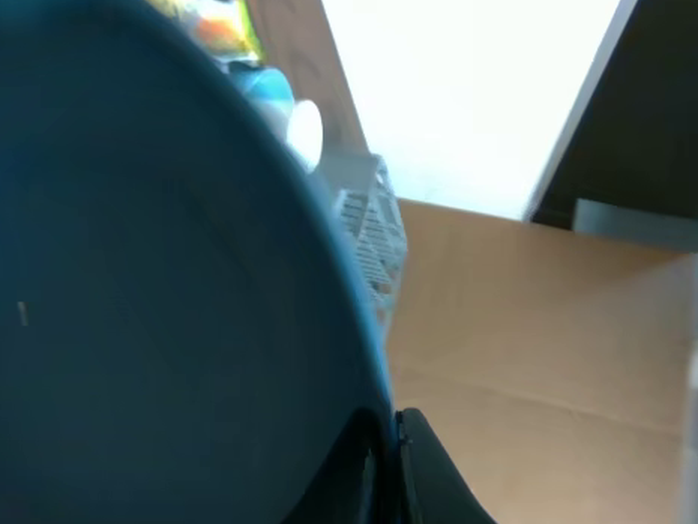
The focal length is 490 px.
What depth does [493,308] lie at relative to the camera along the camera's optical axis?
114.8 cm

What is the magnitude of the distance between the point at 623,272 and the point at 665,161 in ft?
1.066

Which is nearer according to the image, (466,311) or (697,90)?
(697,90)

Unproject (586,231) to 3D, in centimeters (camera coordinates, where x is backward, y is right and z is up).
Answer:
(-114.8, 57.8, 7.3)

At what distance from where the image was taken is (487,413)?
1.086 metres

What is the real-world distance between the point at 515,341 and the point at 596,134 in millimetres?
506

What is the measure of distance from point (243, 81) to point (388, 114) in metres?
0.494

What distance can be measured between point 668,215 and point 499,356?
0.516 m

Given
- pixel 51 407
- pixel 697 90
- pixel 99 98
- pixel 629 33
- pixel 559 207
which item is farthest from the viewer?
pixel 559 207

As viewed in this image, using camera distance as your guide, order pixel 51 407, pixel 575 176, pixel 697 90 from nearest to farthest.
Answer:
pixel 51 407
pixel 697 90
pixel 575 176

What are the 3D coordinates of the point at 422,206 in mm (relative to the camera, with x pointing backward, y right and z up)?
(-1244, 191, 143)

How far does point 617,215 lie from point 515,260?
267 millimetres

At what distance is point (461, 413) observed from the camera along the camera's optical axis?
1.095 meters

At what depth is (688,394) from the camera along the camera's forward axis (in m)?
1.026

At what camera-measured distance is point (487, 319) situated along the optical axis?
114.3 centimetres

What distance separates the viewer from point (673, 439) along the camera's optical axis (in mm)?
1010

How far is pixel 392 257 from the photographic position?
1137 millimetres

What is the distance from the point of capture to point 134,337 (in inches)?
5.67

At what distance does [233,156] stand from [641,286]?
121.8cm

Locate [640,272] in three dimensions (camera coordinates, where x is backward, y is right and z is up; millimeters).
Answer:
(-1110, 692, -25)

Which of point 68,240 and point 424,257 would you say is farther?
point 424,257

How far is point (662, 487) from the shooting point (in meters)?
0.990

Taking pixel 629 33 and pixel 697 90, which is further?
pixel 697 90
